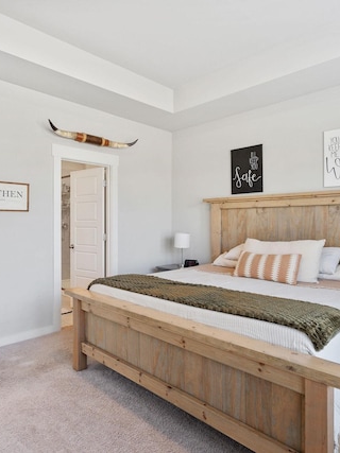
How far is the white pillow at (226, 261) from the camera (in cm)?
370.6
